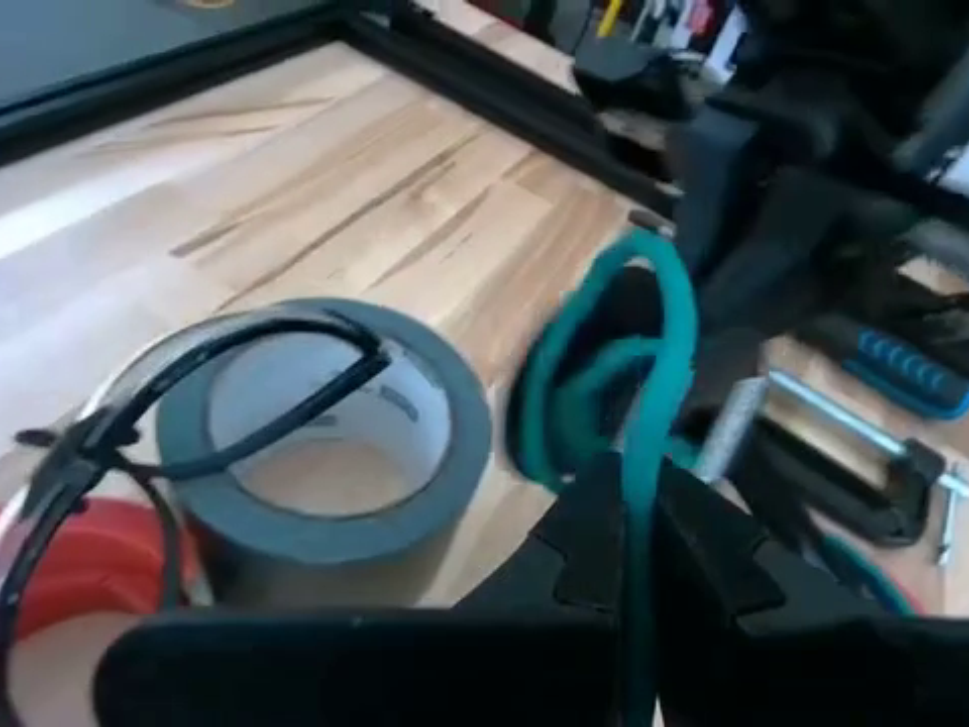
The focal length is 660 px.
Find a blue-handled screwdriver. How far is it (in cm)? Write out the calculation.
Pixel: (895, 370)
Opposite edges: (874, 386), (899, 342)
Size in pixels = sqrt((899 - 874)**2 + (386 - 342)**2) = 51 px
Actual size ~ 3.2 cm
Distance = focal length * actual size / size in pixels = 660 * 3.2 / 51 = 41.4 cm
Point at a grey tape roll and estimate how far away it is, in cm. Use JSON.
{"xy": [289, 558], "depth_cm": 18.4}
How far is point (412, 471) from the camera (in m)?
0.228
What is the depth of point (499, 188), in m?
0.461
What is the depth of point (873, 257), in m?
0.180
